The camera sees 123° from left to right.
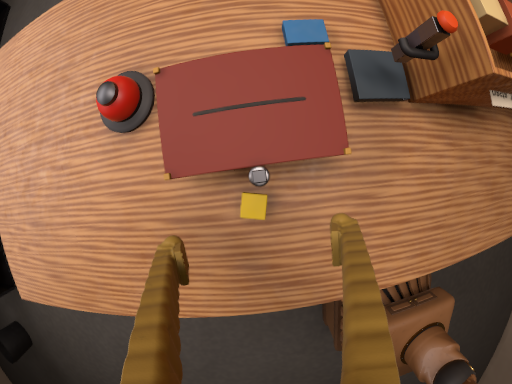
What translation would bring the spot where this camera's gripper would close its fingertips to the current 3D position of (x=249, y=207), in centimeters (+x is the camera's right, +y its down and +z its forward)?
(-1.4, -2.1, 23.8)

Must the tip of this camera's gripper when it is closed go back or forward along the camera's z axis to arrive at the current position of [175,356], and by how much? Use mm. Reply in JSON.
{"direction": "back", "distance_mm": 143}

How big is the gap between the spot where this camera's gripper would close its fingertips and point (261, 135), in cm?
17.0

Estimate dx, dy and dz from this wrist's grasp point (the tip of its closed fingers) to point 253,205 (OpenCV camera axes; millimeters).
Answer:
(-7, -25, 237)

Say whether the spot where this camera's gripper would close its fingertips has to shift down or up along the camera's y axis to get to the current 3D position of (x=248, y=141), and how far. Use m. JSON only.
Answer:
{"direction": "up", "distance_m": 0.124}

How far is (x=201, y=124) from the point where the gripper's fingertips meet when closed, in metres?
0.200

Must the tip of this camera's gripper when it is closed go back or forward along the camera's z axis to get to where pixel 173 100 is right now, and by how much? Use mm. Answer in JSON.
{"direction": "forward", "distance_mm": 101}

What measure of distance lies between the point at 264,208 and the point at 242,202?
1.75 inches

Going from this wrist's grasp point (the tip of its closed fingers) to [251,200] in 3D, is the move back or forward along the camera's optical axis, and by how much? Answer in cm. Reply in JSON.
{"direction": "forward", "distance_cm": 23.6}

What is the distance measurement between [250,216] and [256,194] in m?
0.045

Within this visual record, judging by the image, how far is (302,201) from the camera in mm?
482

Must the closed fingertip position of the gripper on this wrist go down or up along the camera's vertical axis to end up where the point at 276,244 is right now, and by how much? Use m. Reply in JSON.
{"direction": "down", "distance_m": 0.059}

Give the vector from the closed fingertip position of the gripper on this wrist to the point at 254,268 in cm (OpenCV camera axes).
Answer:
(-0.5, 11.4, 27.2)

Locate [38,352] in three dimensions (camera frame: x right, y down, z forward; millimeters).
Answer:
(-2589, 1910, 1515)

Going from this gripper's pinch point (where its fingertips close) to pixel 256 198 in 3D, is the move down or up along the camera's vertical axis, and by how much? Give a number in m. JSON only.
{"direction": "up", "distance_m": 0.039}

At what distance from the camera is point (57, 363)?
151.5 cm

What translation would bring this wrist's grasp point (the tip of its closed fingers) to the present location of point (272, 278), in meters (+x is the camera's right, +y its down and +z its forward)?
(0.035, 0.139, 0.275)

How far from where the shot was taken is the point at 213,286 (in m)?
0.507

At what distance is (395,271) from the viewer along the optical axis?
0.501 metres
